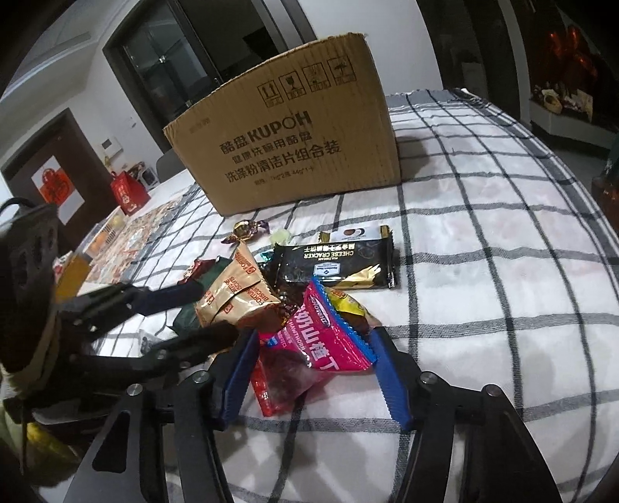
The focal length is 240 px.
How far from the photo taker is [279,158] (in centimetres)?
21.5

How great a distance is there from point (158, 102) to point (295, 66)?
2127 mm

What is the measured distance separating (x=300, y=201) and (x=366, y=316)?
177 mm

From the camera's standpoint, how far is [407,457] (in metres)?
0.08

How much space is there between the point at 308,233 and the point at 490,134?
0.29 m

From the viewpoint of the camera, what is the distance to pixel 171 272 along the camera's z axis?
0.28 meters

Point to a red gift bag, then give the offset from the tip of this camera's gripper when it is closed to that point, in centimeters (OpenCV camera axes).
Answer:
(127,194), offset (-75.4, -33.1, 59.2)

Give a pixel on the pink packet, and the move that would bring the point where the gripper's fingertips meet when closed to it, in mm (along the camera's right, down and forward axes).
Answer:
(309, 348), offset (-3, 2, -21)

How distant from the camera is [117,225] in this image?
0.69 metres

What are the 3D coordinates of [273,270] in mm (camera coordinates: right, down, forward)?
(-30, 3, 180)

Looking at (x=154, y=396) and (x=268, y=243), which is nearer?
(x=154, y=396)

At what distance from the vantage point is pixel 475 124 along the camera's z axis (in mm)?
250

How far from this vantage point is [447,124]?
27.5cm

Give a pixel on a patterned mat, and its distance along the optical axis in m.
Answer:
(131,240), 0.516 m

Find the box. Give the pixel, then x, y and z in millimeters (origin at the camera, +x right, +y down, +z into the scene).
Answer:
(286, 151), at (-25, -109, 208)

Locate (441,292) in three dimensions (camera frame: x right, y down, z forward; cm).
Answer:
(7.9, 1.6, 13.2)

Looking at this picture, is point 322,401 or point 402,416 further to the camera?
point 322,401

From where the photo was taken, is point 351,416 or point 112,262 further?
point 112,262

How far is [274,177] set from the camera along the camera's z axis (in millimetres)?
236

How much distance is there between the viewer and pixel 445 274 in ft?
0.45

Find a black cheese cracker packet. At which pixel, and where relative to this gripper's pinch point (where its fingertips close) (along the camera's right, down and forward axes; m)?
(340, 267), offset (0.018, -0.036, 0.032)

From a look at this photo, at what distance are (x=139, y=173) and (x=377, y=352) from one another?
8.038 ft
